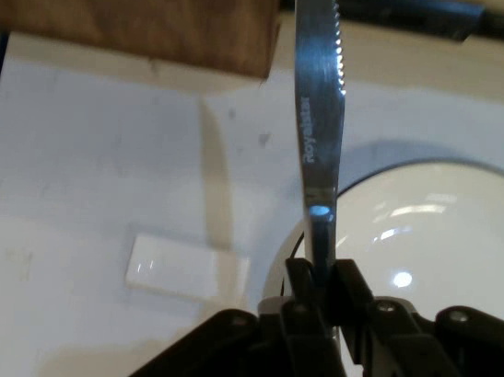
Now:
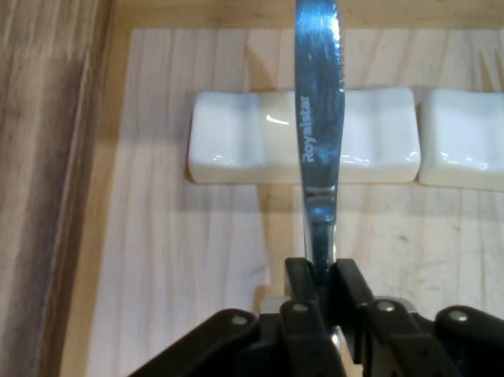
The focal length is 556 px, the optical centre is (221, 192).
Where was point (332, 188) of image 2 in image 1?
moved
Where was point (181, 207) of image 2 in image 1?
out of view
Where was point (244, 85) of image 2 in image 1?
out of view
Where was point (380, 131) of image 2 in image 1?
out of view
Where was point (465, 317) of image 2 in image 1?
on the gripper
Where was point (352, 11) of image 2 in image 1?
out of view
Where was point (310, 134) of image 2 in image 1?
moved
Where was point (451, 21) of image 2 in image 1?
out of view
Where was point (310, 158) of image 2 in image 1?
moved
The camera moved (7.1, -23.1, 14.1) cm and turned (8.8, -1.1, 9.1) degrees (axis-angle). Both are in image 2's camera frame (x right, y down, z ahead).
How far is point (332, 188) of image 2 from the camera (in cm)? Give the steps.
Match in image 1: it moved, so can't triangulate
Depth ≈ 16.9 cm
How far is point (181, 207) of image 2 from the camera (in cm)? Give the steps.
Match in image 1: out of view, so can't triangulate
Depth ≈ 27.1 cm
